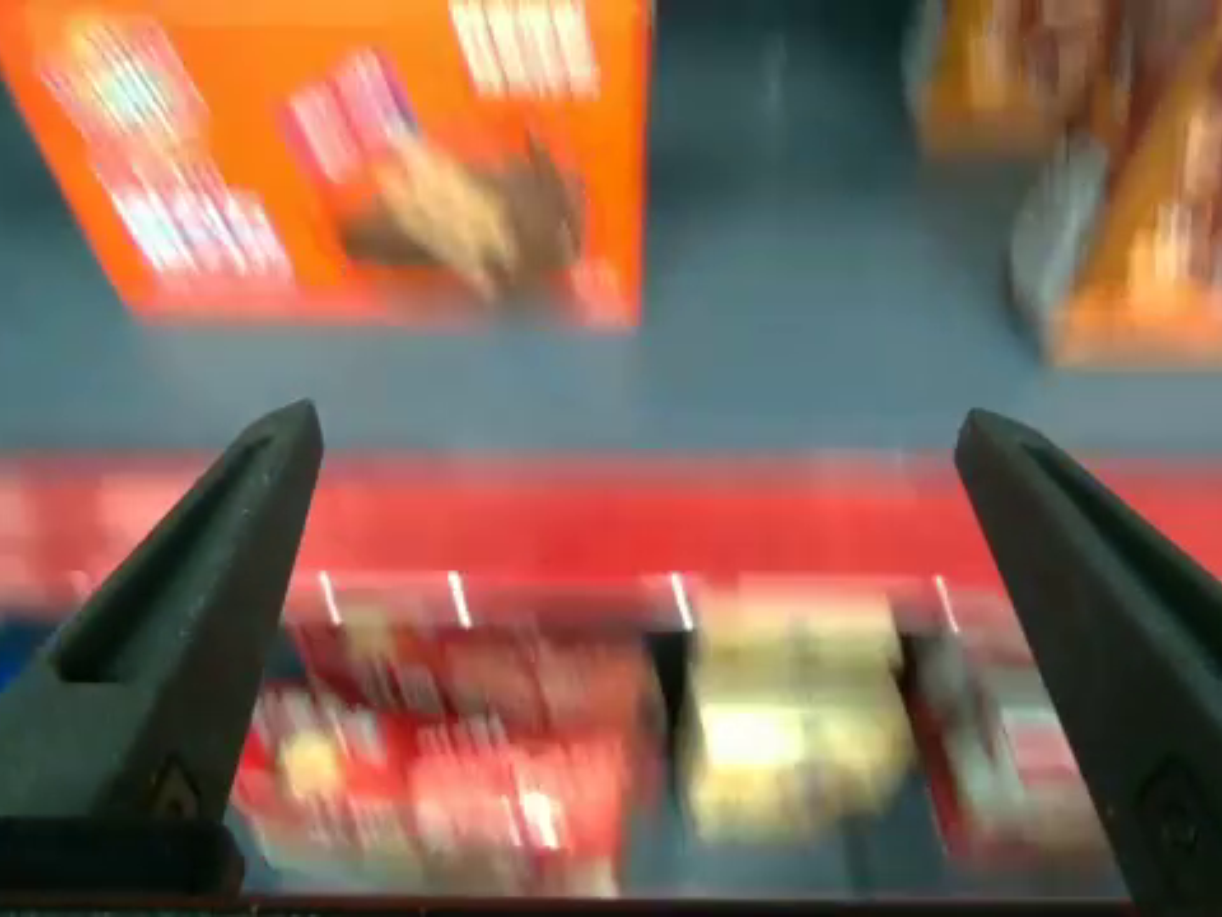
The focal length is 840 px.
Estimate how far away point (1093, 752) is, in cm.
9.1
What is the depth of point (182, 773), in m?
0.08
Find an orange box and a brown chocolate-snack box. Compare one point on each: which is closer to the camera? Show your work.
Orange box: at (332, 161), depth ≈ 27.1 cm
Brown chocolate-snack box: at (1197, 245), depth ≈ 23.8 cm
Comparison: 23.8 < 27.1
Closer to the camera: brown chocolate-snack box
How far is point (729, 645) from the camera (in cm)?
52.5
